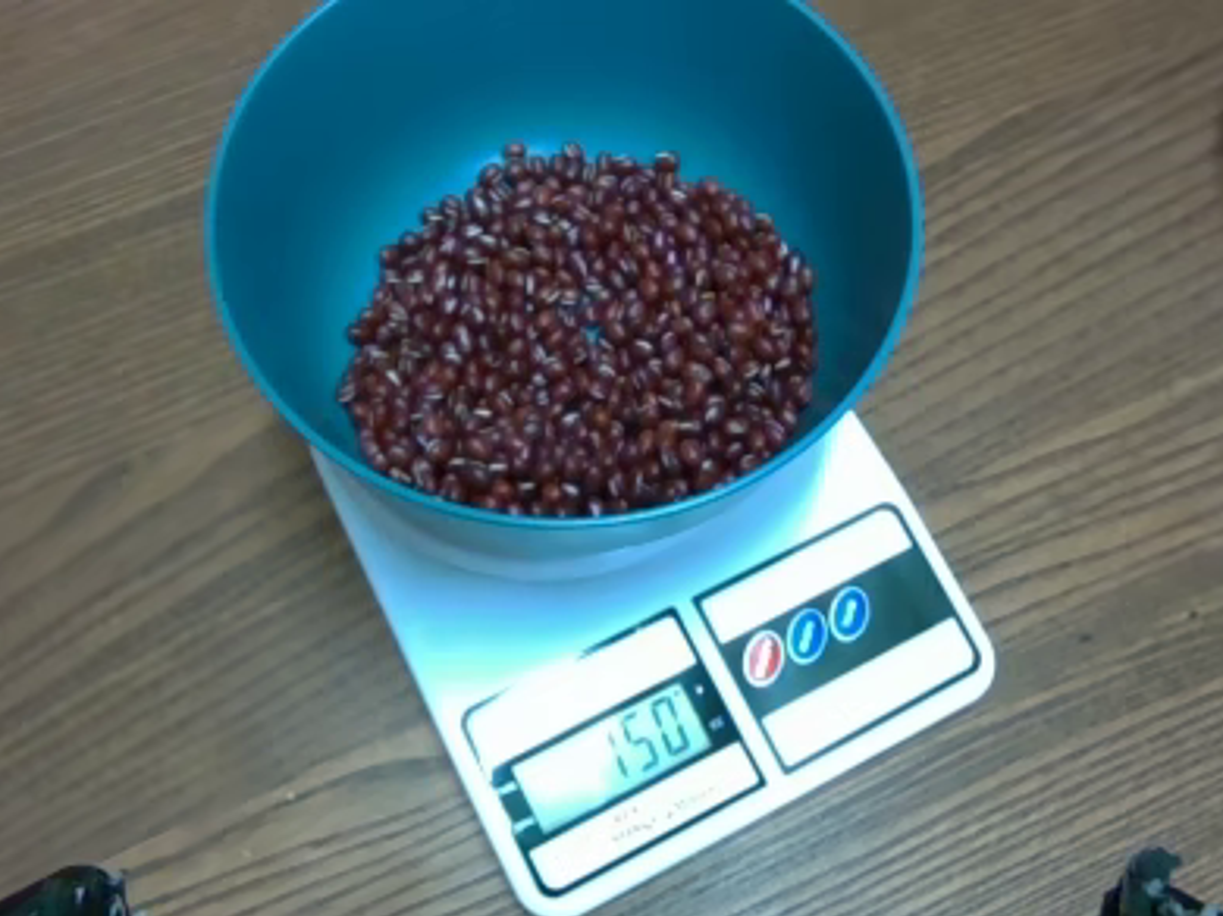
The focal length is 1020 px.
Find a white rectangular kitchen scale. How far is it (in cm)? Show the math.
Location: (663, 691)
Opposite edges: (425, 698), (885, 468)
Size in pixels = √((885 − 425)² + (698 − 468)²) = 514 px
Actual size ≈ 15.2 cm
Distance = focal length × actual size / size in pixels = 1020 × 15.2 / 514 = 30.2 cm
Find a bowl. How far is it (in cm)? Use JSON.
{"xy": [406, 83], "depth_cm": 28.3}
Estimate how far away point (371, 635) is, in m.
0.311
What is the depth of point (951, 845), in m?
0.295
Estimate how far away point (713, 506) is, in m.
0.227
